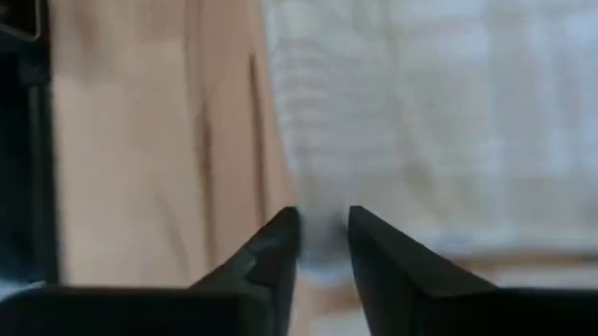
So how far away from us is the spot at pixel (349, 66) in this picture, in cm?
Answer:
17.1
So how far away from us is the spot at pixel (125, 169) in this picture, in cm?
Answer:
19.7
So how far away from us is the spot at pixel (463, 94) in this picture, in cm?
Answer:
16.0
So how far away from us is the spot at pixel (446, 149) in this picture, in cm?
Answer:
16.1
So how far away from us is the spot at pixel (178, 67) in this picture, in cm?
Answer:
19.4
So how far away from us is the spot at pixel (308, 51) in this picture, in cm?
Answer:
17.2
